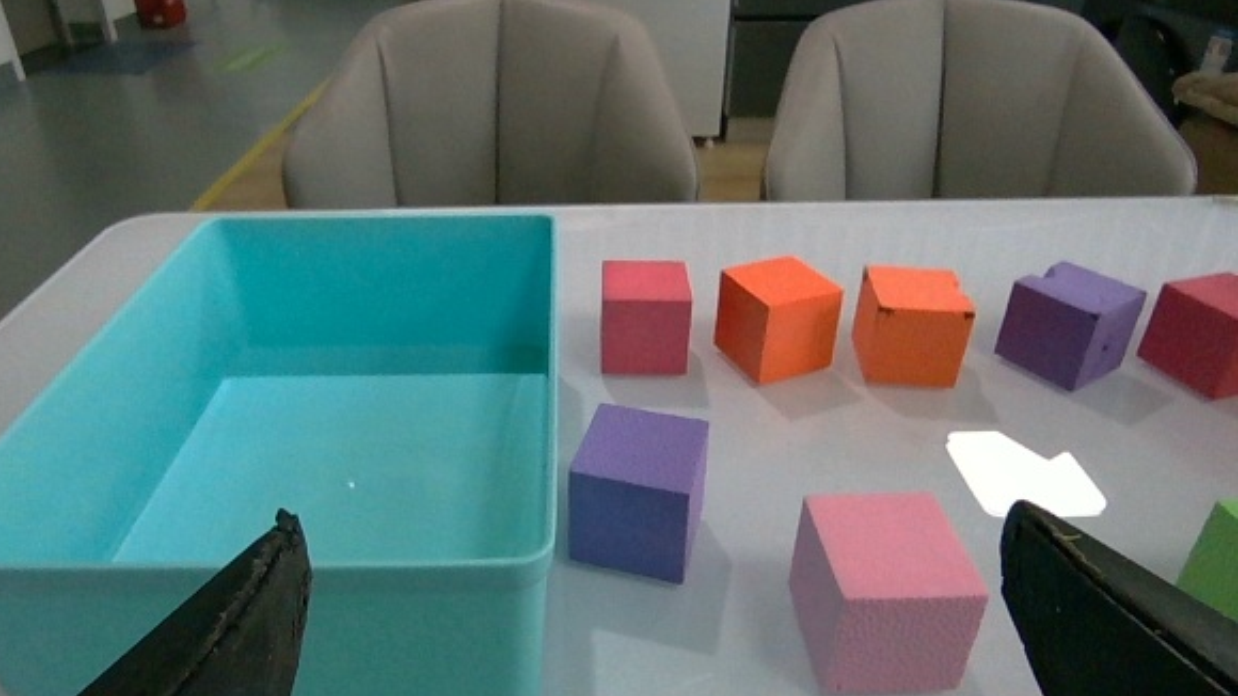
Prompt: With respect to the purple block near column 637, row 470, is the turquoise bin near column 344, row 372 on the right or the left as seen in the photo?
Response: Left.

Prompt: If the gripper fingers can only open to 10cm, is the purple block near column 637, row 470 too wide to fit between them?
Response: No.

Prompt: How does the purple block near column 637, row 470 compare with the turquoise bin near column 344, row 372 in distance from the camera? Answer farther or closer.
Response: Closer.

